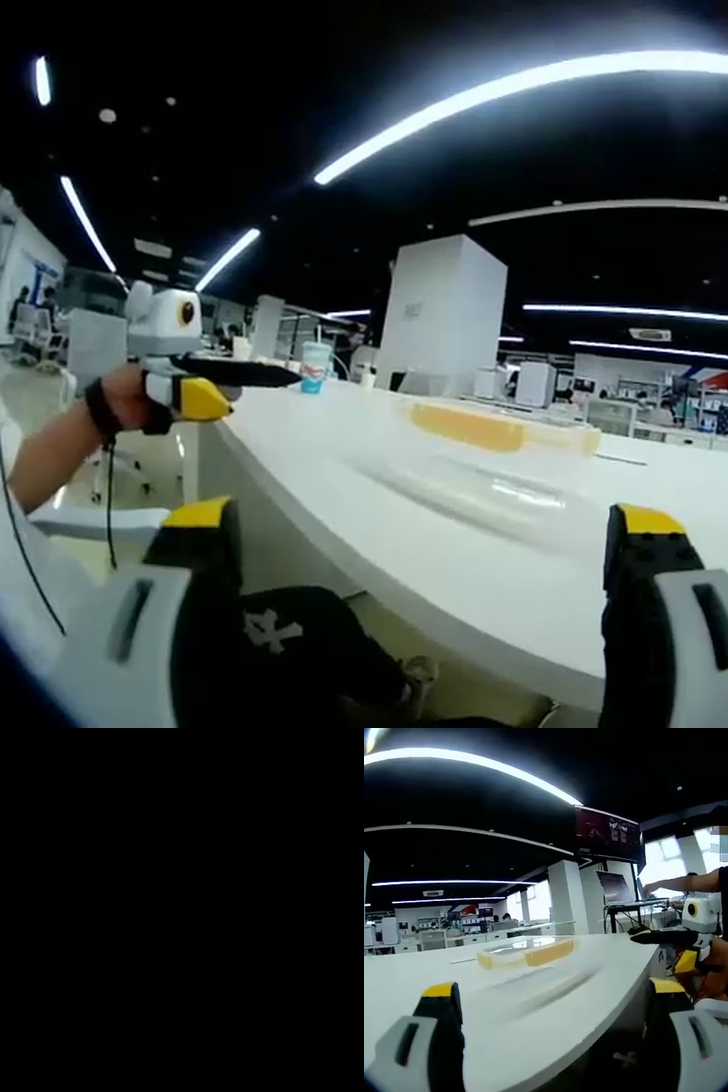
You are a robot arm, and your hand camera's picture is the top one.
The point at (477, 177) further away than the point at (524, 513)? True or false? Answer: True
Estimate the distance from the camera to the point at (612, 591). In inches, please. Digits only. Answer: 2.1
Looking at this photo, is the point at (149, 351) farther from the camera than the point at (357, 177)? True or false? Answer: False
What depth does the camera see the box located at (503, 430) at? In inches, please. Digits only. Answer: 9.2
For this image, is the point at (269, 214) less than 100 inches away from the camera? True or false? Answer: False
